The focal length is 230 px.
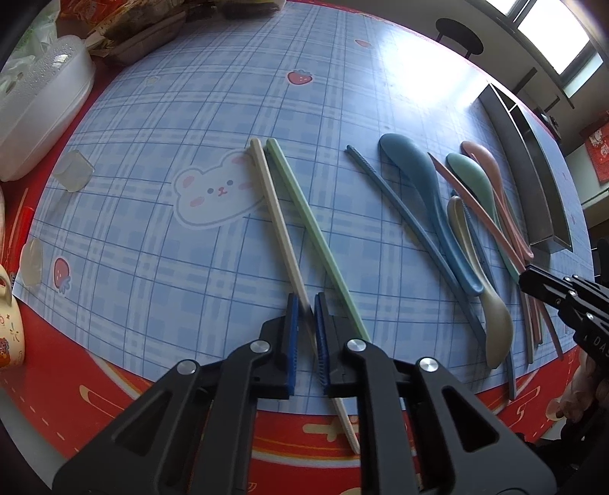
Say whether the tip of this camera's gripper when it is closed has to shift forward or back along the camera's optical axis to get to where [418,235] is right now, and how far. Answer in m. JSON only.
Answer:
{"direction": "forward", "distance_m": 0.024}

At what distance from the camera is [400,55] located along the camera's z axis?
0.806 ft

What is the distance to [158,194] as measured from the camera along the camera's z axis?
0.136 m

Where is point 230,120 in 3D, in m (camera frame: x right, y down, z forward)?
(-0.058, -0.097, 0.161)

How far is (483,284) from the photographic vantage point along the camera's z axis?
142 mm

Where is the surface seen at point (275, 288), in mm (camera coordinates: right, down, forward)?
(-16, 25, 132)

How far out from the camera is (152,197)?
0.135 metres

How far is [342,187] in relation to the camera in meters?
0.157

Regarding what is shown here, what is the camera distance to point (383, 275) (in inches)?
5.67

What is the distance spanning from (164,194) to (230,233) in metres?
0.057

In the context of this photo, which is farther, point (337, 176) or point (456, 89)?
point (456, 89)

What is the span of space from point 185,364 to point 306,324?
76mm

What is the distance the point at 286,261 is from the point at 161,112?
172 millimetres

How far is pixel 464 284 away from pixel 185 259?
18.9 centimetres

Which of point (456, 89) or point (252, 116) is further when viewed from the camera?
point (456, 89)

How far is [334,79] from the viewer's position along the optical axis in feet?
0.637

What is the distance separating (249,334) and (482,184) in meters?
0.225

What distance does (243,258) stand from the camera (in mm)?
134

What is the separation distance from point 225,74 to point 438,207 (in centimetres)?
22.7

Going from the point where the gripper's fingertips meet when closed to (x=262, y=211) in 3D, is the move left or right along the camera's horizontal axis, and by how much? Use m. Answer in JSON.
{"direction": "left", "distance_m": 0.026}

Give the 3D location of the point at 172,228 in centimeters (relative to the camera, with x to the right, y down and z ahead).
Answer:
(-8.3, -1.0, 13.2)

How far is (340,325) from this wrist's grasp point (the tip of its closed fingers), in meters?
0.041

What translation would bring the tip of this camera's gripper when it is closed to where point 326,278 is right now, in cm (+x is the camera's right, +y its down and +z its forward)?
(1.3, -1.5, 0.8)

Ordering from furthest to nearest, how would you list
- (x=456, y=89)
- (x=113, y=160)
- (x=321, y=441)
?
(x=456, y=89), (x=113, y=160), (x=321, y=441)

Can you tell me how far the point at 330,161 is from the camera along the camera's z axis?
0.162 m

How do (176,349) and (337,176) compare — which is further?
(337,176)

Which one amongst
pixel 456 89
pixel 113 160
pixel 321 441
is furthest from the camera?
pixel 456 89
